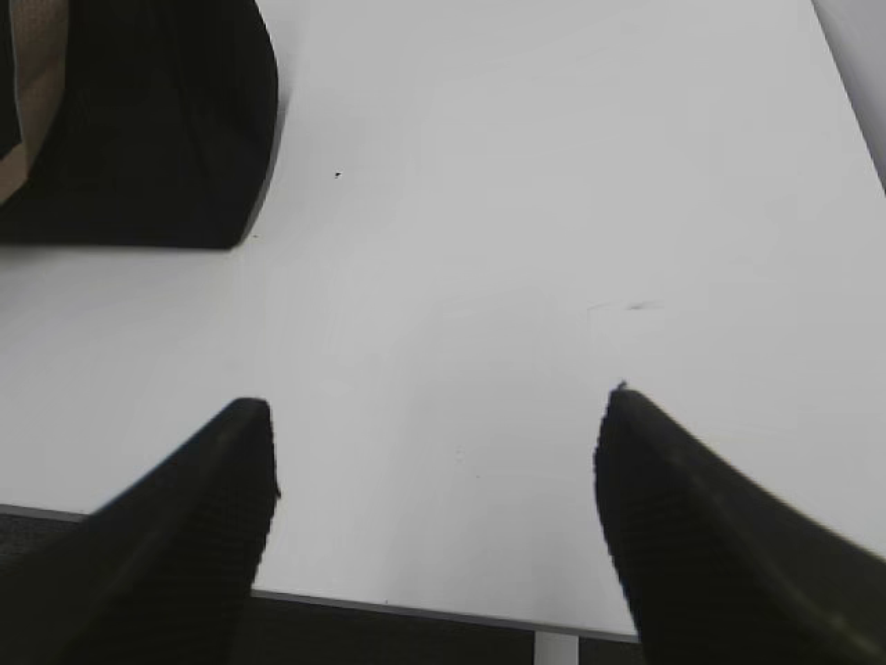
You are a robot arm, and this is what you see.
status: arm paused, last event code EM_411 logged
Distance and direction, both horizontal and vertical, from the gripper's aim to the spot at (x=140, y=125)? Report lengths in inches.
Move the gripper 6.0 in to the left and 0.4 in up.

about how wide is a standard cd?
about 12 cm across

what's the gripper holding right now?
nothing, it's empty

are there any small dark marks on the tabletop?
yes, there are a few small specks and smudges on it.

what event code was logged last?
the last event code logged was EM_411.

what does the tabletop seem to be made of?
it looks like a smooth laminate board.

